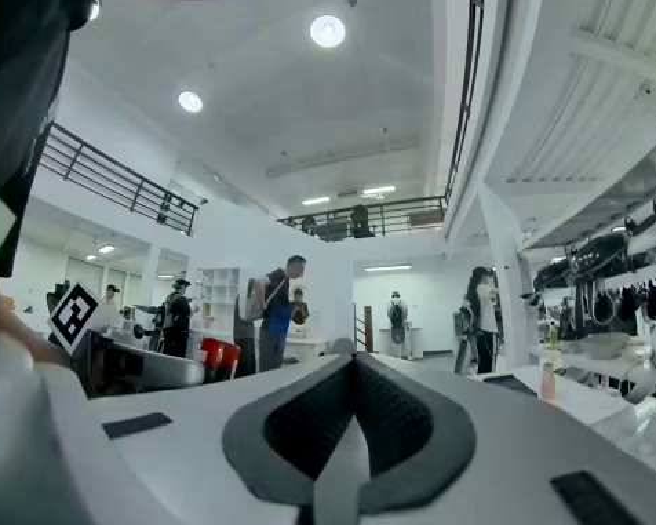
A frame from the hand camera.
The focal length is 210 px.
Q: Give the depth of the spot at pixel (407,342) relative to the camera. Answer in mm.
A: 4345 millimeters
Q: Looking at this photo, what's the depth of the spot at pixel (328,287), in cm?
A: 299.0 centimeters
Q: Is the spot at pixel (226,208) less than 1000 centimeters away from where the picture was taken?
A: yep
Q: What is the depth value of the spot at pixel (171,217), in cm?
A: 432.0 centimeters
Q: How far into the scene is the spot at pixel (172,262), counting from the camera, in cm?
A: 451.8 centimeters
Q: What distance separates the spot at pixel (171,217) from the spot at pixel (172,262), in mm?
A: 1057 millimeters
